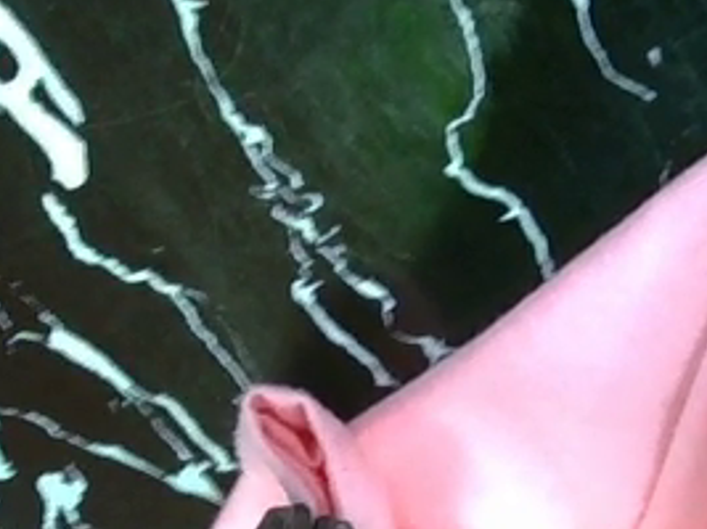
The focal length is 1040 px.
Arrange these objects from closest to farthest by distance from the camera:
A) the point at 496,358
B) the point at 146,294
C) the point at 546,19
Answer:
the point at 546,19 → the point at 496,358 → the point at 146,294

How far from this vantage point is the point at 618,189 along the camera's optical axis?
136mm

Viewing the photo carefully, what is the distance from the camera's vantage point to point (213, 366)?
174 mm

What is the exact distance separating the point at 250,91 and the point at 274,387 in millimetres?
51

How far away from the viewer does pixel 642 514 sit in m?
0.151

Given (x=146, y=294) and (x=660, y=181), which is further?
(x=146, y=294)

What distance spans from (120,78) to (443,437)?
7.2 centimetres

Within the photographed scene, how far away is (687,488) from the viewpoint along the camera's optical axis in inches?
5.65

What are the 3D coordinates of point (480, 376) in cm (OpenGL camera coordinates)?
(1.9, -1.7, -15.2)

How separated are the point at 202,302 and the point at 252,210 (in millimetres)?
21

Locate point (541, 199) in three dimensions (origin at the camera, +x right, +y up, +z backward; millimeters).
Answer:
(25, 8, -141)

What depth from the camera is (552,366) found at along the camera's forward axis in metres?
0.147

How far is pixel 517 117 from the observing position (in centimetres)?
13.6

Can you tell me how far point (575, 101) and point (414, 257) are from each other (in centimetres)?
3.3

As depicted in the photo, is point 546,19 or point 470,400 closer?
point 546,19

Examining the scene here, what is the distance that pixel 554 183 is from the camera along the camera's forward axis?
139 mm

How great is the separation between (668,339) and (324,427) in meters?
0.054

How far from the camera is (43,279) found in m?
0.177

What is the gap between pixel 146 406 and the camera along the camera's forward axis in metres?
0.184

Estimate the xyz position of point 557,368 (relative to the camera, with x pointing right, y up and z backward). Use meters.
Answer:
(0.029, -0.015, -0.147)

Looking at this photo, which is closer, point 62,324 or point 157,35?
point 157,35

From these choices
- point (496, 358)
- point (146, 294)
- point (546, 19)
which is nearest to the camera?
point (546, 19)

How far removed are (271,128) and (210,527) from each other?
0.278 feet
